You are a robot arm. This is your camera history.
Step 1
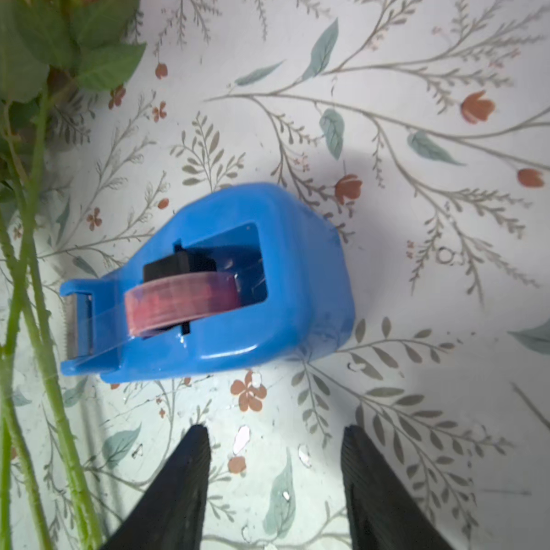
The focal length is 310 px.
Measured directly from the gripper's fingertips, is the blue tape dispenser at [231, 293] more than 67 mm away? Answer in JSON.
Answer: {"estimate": false}
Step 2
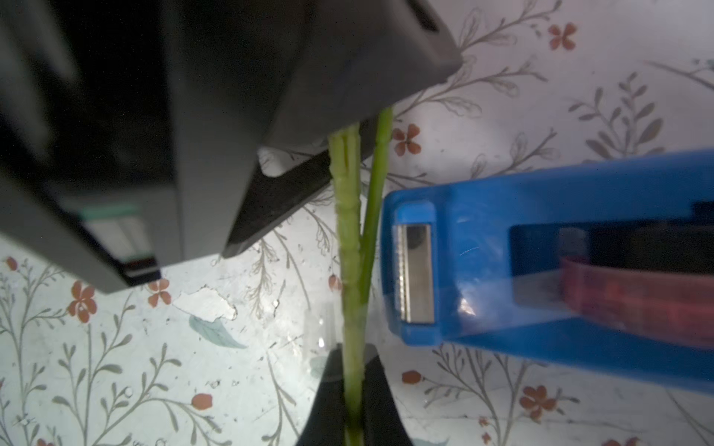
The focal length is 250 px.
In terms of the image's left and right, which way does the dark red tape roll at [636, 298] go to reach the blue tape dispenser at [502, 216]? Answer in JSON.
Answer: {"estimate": "left"}
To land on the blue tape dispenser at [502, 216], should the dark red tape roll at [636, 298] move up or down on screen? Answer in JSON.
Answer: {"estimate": "up"}
